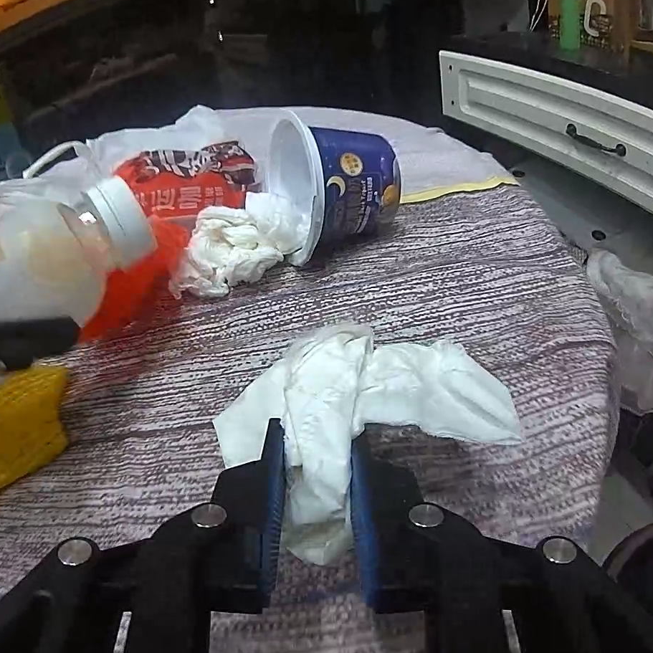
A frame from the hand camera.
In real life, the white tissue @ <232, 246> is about 7.6 centimetres long.
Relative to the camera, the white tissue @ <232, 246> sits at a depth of 24.3 centimetres.
